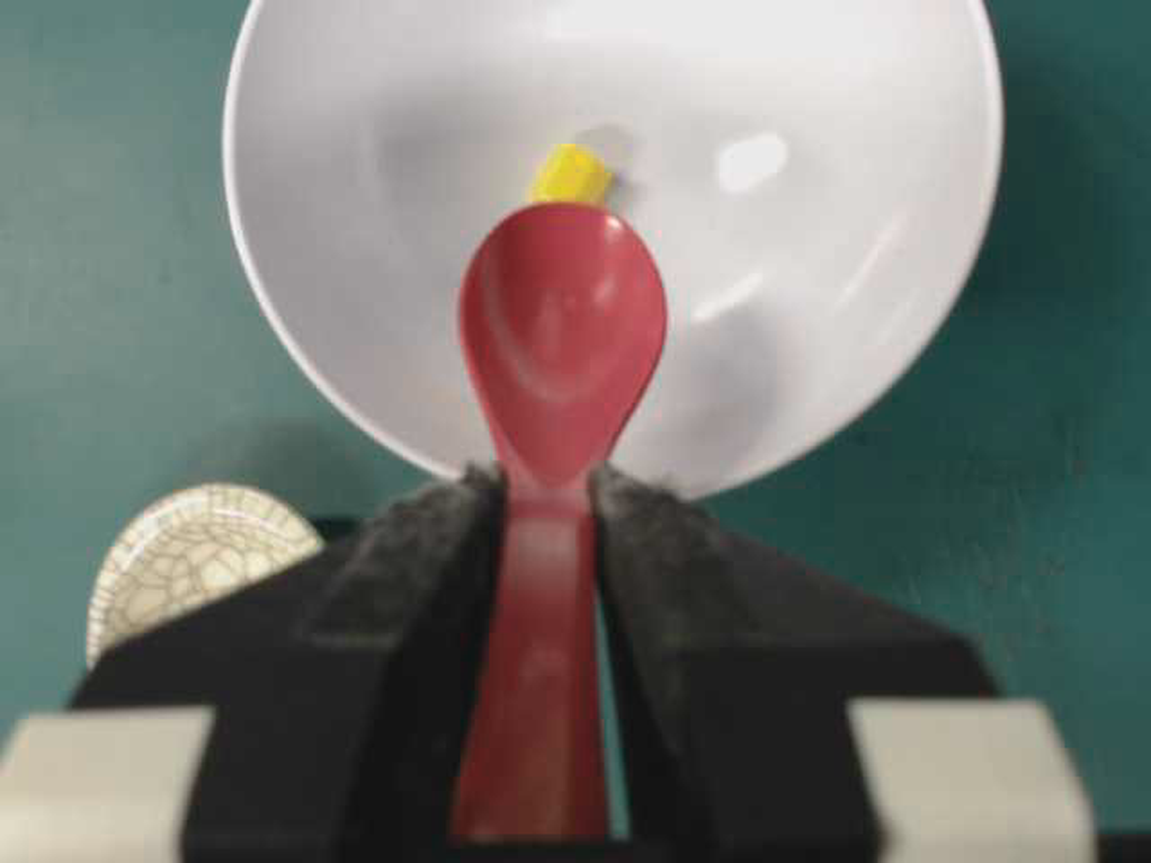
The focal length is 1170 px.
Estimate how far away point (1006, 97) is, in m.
0.291
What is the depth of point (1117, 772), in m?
0.271
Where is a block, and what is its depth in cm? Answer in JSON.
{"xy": [571, 171], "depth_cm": 27.4}
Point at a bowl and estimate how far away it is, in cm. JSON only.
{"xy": [847, 216], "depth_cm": 26.0}
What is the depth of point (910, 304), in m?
0.227
